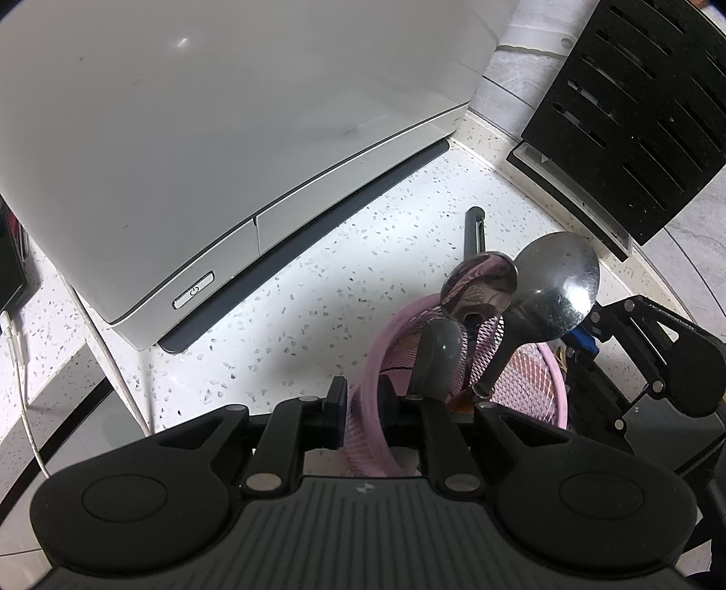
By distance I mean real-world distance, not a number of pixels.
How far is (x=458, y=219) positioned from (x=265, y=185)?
7.61 inches

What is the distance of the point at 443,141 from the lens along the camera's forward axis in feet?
1.136

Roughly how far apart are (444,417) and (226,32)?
0.136 metres

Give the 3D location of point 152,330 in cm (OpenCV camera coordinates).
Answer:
(-11.6, 1.5, 16.3)

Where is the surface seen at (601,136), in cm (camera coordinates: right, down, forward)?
(20.6, -14.3, 21.3)

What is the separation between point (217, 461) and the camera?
2.62 inches

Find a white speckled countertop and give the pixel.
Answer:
(345, 254)

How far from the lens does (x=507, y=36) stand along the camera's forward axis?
238 mm

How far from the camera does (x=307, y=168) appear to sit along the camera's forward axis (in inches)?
7.19

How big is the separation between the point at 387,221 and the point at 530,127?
0.165m

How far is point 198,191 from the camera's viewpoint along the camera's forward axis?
12.8cm

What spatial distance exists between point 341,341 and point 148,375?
0.131 m

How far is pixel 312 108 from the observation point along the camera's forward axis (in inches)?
5.77

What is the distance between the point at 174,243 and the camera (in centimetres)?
13.6

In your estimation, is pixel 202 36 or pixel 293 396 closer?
pixel 202 36

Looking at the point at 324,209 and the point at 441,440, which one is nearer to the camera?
the point at 441,440

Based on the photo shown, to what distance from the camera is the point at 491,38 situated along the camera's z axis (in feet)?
0.730

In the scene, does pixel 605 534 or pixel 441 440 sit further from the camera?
pixel 441 440
